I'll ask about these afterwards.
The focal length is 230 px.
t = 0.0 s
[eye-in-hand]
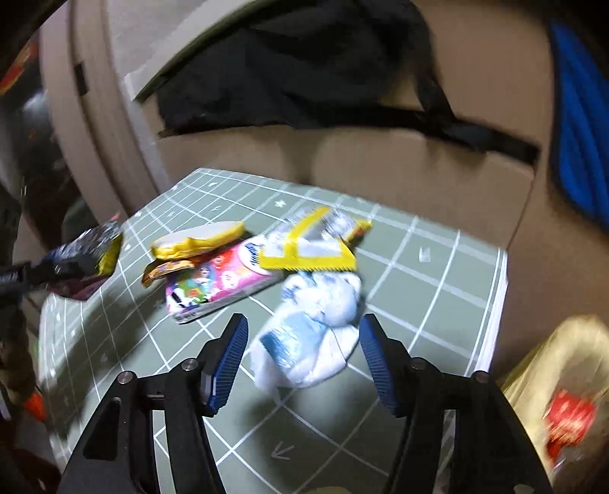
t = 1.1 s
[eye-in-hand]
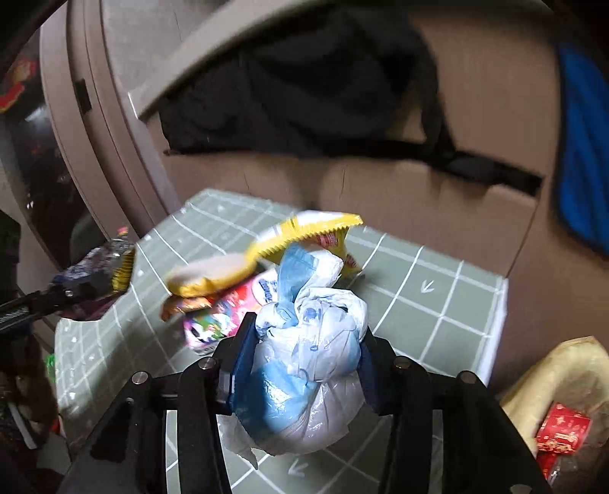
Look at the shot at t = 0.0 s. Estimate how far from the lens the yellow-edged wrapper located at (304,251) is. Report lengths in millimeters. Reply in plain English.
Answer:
Approximately 182 mm.
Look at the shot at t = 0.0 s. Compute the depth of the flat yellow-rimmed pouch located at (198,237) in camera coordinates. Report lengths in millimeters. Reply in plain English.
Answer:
I'd estimate 198 mm.
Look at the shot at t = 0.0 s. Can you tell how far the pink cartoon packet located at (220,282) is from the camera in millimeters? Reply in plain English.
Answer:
Somewhere near 193 mm.
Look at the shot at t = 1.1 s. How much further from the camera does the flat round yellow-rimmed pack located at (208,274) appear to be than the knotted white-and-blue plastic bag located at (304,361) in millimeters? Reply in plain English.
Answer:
Close to 134 mm.
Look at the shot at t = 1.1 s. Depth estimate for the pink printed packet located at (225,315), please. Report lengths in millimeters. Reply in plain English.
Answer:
Roughly 208 mm from the viewpoint.
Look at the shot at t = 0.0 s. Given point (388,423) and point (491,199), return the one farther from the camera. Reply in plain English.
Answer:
Point (491,199).
